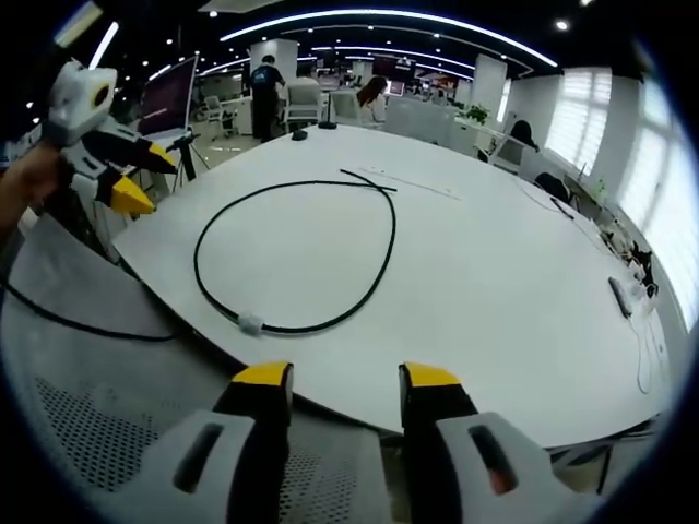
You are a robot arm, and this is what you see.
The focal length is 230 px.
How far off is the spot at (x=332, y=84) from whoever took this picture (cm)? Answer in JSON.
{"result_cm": 271.0}
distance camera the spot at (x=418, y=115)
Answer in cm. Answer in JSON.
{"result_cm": 114.0}
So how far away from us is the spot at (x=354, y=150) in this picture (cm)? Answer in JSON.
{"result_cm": 75.3}
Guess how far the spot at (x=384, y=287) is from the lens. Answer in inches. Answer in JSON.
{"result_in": 12.7}
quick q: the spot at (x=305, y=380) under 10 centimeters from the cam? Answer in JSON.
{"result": false}
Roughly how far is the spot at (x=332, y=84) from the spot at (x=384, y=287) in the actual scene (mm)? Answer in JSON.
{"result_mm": 3665}
